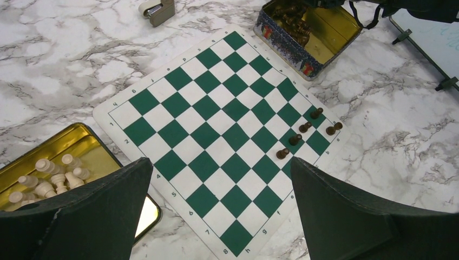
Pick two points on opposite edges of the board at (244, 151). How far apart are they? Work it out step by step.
Actual span ~ 33.3 cm
Edges: (166, 64), (294, 206)
Span in the image = sqrt((294 - 166)**2 + (206 - 64)**2) = 191 px
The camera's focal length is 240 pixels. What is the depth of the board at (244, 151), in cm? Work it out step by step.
Distance from the camera = focal length * actual span / span in the image = 240 * 33.3 / 191 = 41.8 cm
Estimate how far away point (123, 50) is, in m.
0.419
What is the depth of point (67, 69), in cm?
38.5
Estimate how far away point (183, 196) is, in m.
0.351
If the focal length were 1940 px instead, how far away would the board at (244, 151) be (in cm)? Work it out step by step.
Distance from the camera = focal length * actual span / span in the image = 1940 * 33.3 / 191 = 338.2 cm
